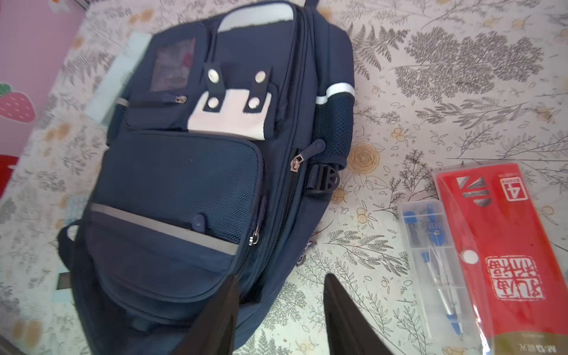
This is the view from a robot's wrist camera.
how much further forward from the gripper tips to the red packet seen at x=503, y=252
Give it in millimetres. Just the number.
77

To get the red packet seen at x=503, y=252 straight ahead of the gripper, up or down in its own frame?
down

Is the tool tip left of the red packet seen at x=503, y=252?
yes

